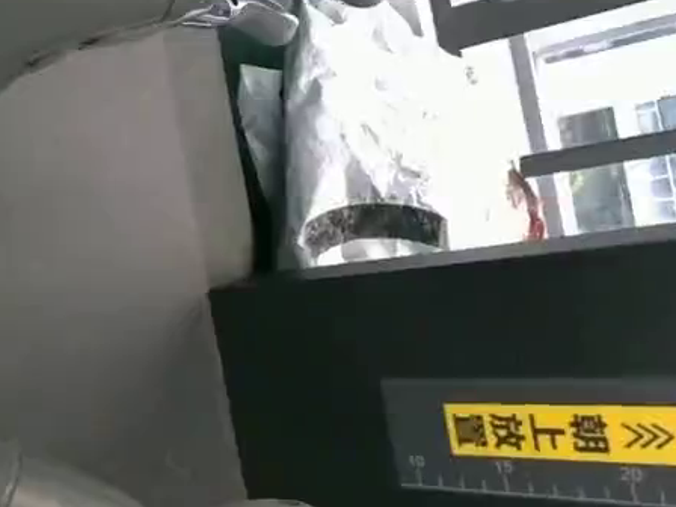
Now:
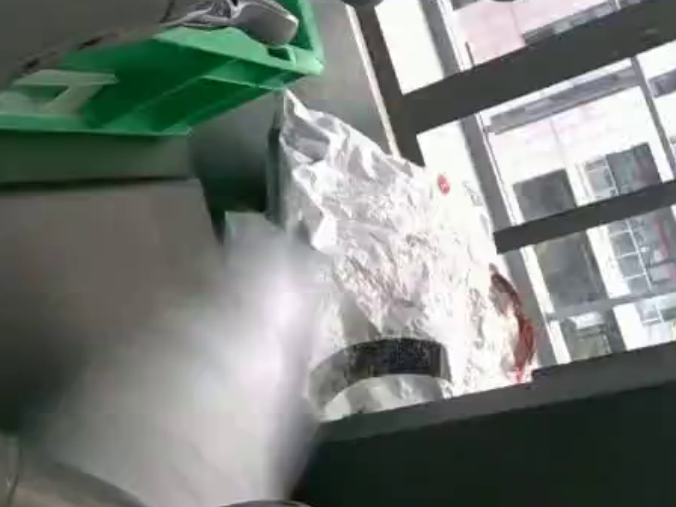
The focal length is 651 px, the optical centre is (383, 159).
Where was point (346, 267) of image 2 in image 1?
[356, 131]
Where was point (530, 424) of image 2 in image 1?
[508, 274]
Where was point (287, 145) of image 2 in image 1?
[310, 5]
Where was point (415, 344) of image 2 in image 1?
[417, 213]
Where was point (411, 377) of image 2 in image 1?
[408, 243]
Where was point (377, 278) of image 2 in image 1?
[388, 146]
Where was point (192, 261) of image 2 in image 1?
[200, 100]
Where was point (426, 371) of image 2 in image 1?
[424, 241]
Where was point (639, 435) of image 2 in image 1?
[615, 291]
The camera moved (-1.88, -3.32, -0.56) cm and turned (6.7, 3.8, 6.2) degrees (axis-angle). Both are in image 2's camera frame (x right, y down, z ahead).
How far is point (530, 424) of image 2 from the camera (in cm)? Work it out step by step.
In image 1: (508, 274)
Lens distortion: small
Corrected for the turn = (508, 274) rotated by (-6.7, -3.8, -6.2) degrees = (482, 340)
Disparity in y = 340 - 424 = -84 px
Pixels from centre = 340 - 159 = 181 px
Depth = (focal length × move down - pixels from centre × move ahead) / disparity = (651 × (-3.32) - 181 × (-0.56)) / (-84) = (-2161.32 - (-101.36)) / (-84) = -2059.96 / (-84) = 24.5 cm
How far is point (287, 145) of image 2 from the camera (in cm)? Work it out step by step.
In image 1: (310, 5)
Lens distortion: small
Corrected for the turn = (310, 5) rotated by (-6.7, -3.8, -6.2) degrees = (256, 93)
Disparity in y = 93 - 145 = -52 px
Pixels from centre = 93 - 159 = -66 px
Depth = (focal length × move down - pixels from centre × move ahead) / disparity = (651 × (-3.32) - (-66) × (-0.56)) / (-52) = (-2161.32 - 36.96) / (-52) = -2198.28 / (-52) = 42.3 cm
